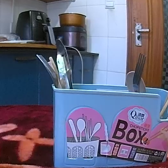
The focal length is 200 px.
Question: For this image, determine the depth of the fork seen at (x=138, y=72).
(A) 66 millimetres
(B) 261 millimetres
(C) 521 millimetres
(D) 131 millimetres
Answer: (B)

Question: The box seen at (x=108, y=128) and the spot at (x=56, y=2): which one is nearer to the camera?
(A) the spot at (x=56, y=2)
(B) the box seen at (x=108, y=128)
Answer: (B)

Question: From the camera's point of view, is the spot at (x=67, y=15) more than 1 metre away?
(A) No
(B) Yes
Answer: (B)

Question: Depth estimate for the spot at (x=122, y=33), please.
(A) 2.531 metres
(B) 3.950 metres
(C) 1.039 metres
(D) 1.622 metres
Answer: (D)

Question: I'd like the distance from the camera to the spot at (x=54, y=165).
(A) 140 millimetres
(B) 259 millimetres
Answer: (B)

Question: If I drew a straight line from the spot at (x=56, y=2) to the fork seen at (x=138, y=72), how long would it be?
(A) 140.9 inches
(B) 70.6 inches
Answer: (B)

